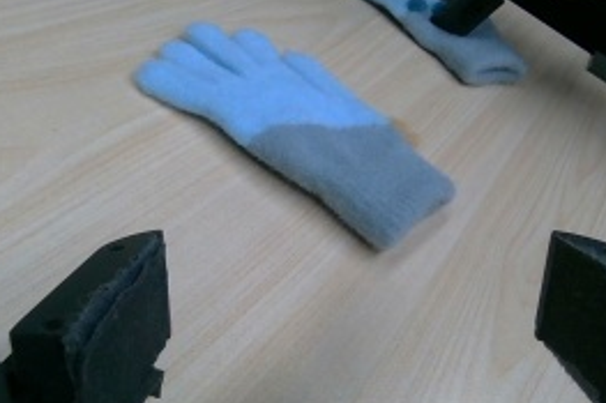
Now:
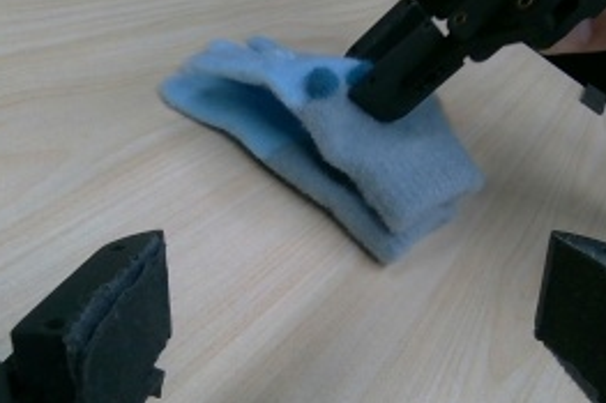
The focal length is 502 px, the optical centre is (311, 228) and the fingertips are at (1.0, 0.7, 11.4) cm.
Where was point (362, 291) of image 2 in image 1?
[355, 282]
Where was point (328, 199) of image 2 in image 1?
[316, 185]
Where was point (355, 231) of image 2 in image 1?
[346, 218]
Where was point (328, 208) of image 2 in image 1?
[316, 194]
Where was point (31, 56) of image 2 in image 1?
out of view
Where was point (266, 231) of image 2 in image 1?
[250, 222]
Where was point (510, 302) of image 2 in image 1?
[515, 288]
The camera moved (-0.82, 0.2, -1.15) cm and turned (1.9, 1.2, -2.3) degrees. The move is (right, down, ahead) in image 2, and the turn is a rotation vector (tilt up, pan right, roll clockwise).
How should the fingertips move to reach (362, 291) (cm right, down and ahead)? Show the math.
Match in image 1: (355, 282)
Lens distortion: small
Without the rotation = (355, 282) rotated by (-1.9, -1.2, 2.3) degrees = (342, 300)
Parallax in x = 342 - 362 = -20 px
Pixels from centre = 342 - 311 = 31 px
Depth = (focal length · move right - pixels from centre · move ahead) / parallax = (502 · (-0.82) - 31 · (-1.15)) / (-20) = (-411.64 - (-35.65)) / (-20) = -375.99 / (-20) = 18.8 cm
Right of the camera = (x - centre x) · depth / focal length = (362 - 311) · 18.8 / 502 = 1.9 cm
Down from the camera = (y - centre y) · depth / focal length = (291 - 228) · 18.8 / 502 = 2.4 cm
Offset = (right, down, depth) - fingertips = (1.9, 2.4, 18.8) - (1.0, 0.7, 11.4) = (0.9, 1.7, 7.4) cm
Is that point where the fingertips would close? no
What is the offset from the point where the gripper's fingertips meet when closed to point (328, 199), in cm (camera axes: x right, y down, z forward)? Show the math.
Match in image 1: (316, 185)
Lens distortion: small
Without the rotation = (316, 185) rotated by (-1.9, -1.2, 2.3) degrees = (307, 202)
Parallax in x = 307 - 328 = -21 px
Pixels from centre = 307 - 311 = -4 px
Depth = (focal length · move right - pixels from centre · move ahead) / parallax = (502 · (-0.82) - (-4) · (-1.15)) / (-21) = (-411.64 - 4.6) / (-21) = -416.24 / (-21) = 19.8 cm
Right of the camera = (x - centre x) · depth / focal length = (328 - 311) · 19.8 / 502 = 0.7 cm
Down from the camera = (y - centre y) · depth / focal length = (199 - 228) · 19.8 / 502 = -1.1 cm
Offset = (right, down, depth) - fingertips = (0.7, -1.1, 19.8) - (1.0, 0.7, 11.4) = (-0.3, -1.8, 8.4) cm
Is that point where the fingertips would close? no
